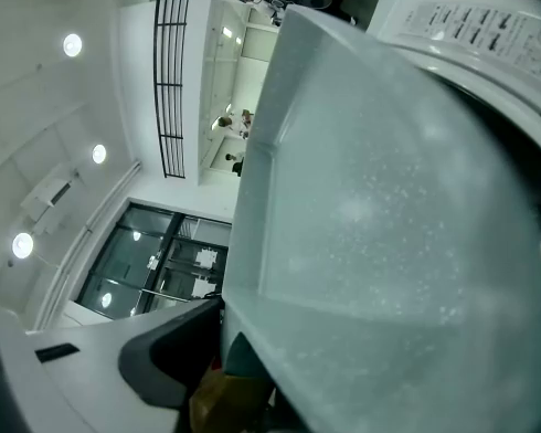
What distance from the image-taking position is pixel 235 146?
7895 millimetres

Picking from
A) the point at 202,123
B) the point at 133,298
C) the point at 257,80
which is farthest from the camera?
the point at 257,80

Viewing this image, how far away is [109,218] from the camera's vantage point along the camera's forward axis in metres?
3.758

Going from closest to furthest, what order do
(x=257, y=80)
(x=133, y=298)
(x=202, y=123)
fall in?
(x=133, y=298) → (x=202, y=123) → (x=257, y=80)

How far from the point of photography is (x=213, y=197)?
558.9 centimetres

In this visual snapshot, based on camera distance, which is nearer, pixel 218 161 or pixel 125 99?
pixel 125 99

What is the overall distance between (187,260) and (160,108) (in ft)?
14.903

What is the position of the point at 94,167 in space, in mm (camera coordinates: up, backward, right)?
(1518, -3153, -5013)

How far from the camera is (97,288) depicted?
288.4 cm

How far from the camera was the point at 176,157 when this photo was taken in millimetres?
4965

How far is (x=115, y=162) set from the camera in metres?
4.028

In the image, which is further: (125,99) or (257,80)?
(257,80)

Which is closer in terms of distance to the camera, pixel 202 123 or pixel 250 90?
pixel 202 123

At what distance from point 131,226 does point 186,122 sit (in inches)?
148.01

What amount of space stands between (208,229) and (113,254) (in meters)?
3.153

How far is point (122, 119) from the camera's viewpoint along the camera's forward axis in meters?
3.616

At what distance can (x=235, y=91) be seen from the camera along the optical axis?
6.500 meters

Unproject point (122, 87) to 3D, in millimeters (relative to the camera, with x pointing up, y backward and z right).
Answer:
(3860, -2974, -4114)

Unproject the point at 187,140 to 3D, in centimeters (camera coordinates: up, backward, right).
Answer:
(236.1, -445.8, -248.7)

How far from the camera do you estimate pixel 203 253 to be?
4.639 metres

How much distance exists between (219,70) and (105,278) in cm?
711.2

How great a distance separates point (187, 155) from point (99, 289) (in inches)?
192.94

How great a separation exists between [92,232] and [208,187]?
13.686 ft
